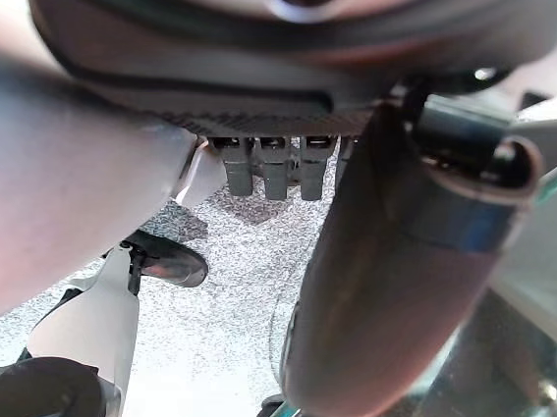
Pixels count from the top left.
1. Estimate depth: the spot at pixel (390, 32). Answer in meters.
0.043 meters.
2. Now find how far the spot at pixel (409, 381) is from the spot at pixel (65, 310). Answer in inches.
12.9 inches.
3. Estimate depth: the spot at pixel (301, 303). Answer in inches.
3.4 inches.
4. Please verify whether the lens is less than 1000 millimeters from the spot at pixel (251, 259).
Yes.
